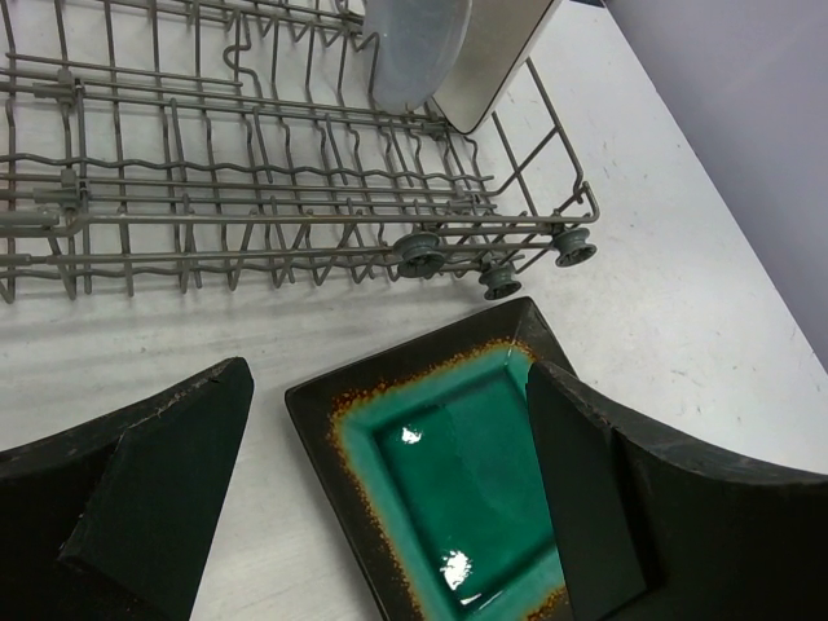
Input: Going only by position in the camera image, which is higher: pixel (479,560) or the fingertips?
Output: The fingertips are higher in the camera image.
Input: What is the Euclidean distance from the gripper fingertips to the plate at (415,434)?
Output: From the fingertips, the distance to the plate at (415,434) comes to 0.189 m.
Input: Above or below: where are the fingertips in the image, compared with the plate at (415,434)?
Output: The fingertips appear above the plate at (415,434) in the image.
